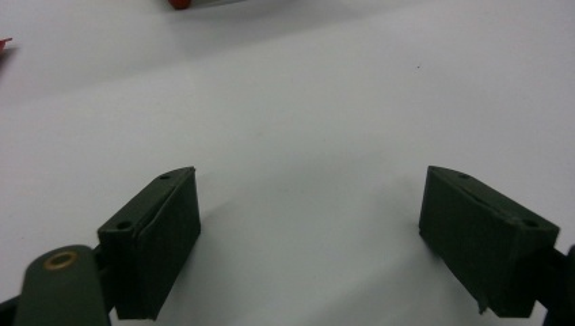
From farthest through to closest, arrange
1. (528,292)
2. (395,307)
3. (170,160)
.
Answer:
(170,160), (395,307), (528,292)

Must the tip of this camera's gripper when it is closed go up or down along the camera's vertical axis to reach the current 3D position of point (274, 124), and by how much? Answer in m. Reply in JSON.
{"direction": "up", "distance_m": 0.025}

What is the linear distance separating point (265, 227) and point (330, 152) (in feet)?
0.143

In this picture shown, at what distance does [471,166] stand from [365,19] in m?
0.132

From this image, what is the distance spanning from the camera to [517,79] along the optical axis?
6.37 inches

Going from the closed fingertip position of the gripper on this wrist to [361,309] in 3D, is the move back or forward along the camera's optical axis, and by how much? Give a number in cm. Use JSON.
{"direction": "back", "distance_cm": 2.7}

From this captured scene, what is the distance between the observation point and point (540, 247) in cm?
5.8

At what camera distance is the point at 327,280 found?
9.1 cm

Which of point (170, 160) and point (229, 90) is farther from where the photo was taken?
point (229, 90)

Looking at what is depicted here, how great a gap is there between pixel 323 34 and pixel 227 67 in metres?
0.068

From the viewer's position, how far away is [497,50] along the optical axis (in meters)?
0.181

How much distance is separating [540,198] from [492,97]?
63 mm

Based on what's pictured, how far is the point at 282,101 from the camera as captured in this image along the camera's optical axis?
0.145 metres

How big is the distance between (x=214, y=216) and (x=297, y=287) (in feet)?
0.123

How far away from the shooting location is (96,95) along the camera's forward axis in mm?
146

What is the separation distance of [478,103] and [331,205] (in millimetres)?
100

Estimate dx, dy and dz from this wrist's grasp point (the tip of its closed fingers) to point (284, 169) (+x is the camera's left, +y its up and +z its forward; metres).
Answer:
(0.011, 0.005, 0.005)

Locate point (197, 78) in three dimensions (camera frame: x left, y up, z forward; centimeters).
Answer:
(4.8, 4.5, 15.6)

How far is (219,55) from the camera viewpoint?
0.171 meters

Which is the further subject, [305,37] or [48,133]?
[305,37]

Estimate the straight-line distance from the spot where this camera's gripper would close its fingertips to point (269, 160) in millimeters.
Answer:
21

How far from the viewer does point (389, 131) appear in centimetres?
13.4

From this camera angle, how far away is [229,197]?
11.0cm

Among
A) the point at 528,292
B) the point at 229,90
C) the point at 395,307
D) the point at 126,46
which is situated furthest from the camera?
the point at 126,46

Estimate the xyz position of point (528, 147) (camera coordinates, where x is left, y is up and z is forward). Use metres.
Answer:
(-0.106, 0.007, 0.129)

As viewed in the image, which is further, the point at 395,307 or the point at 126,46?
the point at 126,46

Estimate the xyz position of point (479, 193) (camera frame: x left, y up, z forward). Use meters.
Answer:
(-0.046, -0.007, 0.071)
